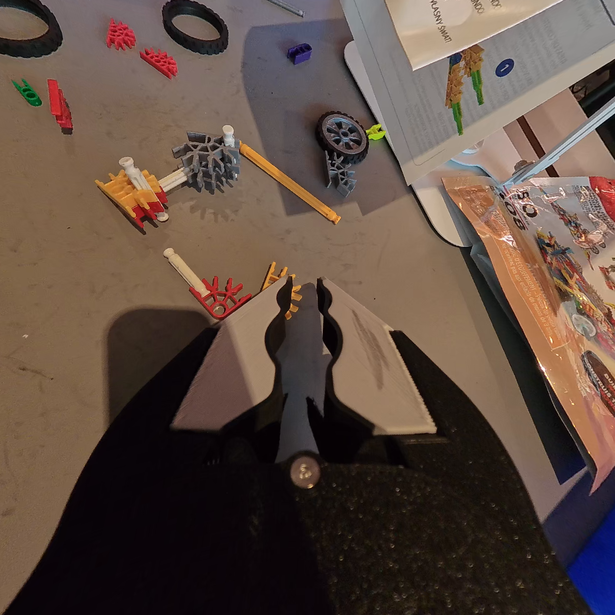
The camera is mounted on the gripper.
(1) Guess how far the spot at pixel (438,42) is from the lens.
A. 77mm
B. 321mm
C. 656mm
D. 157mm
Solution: A. 77mm
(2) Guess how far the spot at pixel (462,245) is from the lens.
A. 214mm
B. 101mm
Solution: A. 214mm
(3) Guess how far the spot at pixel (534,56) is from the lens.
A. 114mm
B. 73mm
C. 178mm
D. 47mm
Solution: A. 114mm
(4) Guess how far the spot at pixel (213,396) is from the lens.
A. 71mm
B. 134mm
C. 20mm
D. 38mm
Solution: A. 71mm
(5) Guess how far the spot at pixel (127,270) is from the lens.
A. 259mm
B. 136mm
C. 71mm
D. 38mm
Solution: B. 136mm
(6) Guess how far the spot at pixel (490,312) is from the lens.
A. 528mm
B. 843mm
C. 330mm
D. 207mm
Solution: D. 207mm
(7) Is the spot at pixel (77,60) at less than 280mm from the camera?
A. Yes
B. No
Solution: A. Yes
